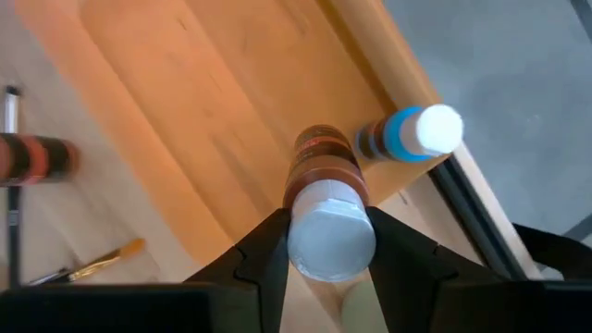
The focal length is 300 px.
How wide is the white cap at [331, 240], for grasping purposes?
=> ~2.4 centimeters.
